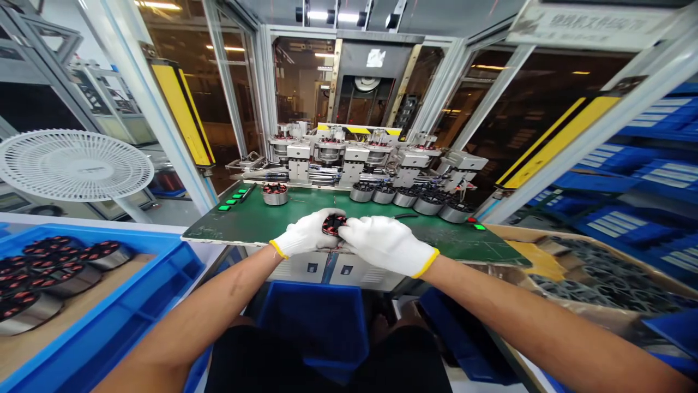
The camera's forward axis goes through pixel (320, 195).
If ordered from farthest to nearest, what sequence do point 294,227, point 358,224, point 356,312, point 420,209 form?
1. point 356,312
2. point 420,209
3. point 294,227
4. point 358,224

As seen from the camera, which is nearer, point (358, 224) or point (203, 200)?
point (358, 224)

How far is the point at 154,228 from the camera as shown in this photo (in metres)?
0.767

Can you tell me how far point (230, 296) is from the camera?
23.6 cm

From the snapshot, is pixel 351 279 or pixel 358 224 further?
pixel 351 279

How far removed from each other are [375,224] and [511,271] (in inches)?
15.72

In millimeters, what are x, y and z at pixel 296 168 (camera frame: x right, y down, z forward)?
(-69, -105, 492)

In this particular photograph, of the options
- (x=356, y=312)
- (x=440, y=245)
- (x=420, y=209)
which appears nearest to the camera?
(x=440, y=245)

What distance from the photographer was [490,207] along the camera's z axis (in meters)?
0.510

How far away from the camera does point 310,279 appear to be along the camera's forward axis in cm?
90.5

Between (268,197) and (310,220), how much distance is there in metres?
0.198

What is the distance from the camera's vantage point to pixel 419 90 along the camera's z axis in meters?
1.157

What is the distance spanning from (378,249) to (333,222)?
0.445 feet

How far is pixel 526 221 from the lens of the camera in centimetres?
213.2

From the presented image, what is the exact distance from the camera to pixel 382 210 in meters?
0.540

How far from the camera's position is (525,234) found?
1.719 feet

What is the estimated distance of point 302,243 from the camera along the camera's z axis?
0.968 feet

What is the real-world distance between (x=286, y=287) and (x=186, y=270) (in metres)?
0.684

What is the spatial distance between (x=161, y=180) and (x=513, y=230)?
9.035 ft

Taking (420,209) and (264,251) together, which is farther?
(420,209)

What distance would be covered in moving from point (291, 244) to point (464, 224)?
1.531 ft

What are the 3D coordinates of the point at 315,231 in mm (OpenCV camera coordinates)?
(-8, 84, 309)

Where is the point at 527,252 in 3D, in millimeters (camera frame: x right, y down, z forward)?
(616, 222, 505)
